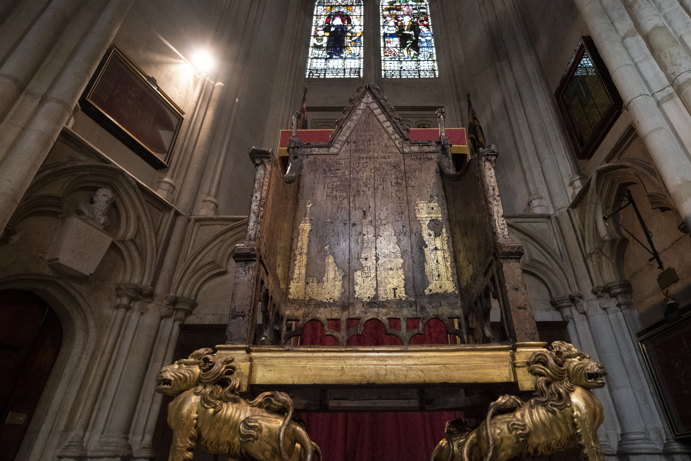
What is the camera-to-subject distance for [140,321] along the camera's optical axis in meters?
5.28

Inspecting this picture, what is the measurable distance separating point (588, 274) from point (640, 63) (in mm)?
2735

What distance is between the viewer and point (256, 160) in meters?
2.46

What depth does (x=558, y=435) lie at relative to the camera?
5.05 feet

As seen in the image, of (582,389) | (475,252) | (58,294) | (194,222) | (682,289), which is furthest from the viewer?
(194,222)

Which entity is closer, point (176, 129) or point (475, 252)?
point (475, 252)

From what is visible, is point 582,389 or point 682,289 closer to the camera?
point 582,389

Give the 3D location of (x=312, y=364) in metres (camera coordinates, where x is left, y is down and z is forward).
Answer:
(0.13, 0.55, 1.74)

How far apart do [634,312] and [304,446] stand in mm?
4952

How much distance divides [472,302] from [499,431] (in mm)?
1088

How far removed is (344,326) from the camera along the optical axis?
272 centimetres

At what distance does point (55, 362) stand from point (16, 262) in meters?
1.21

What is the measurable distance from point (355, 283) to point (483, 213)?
3.38 feet

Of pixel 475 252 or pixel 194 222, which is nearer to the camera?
pixel 475 252

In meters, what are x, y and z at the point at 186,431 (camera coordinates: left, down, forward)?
(0.59, 0.75, 1.63)

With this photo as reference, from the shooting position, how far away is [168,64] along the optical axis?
686 cm

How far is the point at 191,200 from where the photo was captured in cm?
640

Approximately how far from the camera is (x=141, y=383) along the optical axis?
504cm

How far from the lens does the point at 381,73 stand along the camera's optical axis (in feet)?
33.3

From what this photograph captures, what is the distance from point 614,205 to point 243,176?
5925 millimetres

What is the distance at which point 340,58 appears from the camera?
10.7 m

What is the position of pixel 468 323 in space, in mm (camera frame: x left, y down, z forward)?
(-820, 613, 2716)

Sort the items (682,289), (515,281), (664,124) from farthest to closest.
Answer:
(682,289), (664,124), (515,281)
